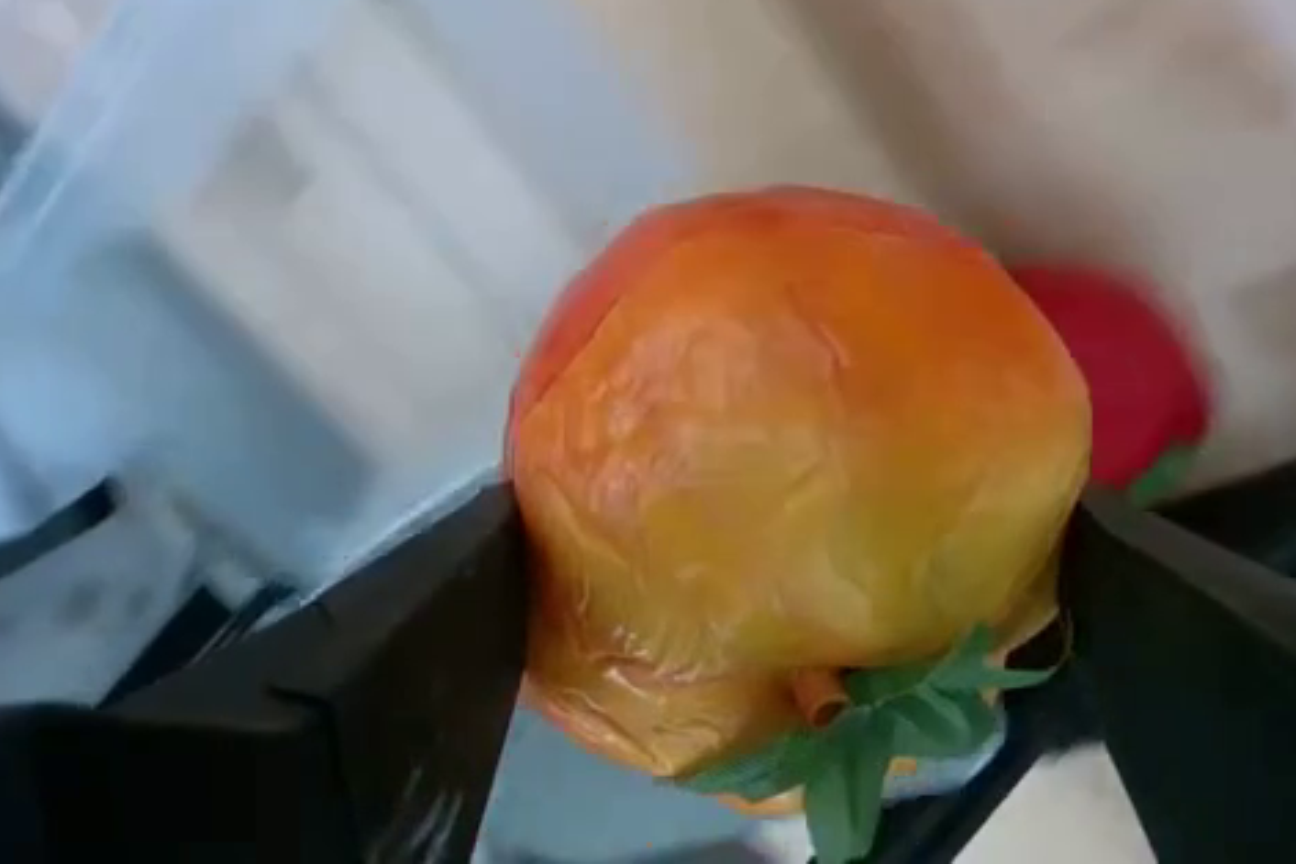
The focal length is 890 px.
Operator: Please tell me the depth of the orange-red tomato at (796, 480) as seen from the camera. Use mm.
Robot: ~87 millimeters
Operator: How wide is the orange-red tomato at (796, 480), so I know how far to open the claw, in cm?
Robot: ~6.2 centimeters
